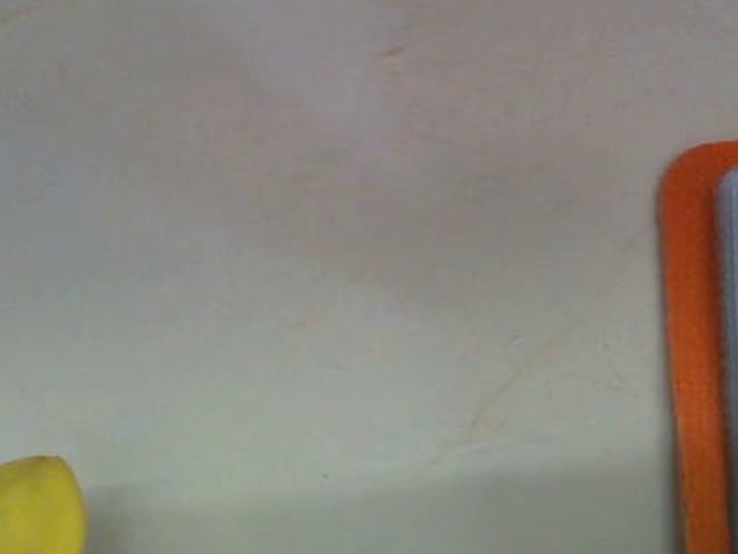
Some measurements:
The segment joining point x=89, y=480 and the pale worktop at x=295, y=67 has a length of 2.7 inches.
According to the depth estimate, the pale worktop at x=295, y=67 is 4.1 inches from the camera.
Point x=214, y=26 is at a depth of 4.1 inches.
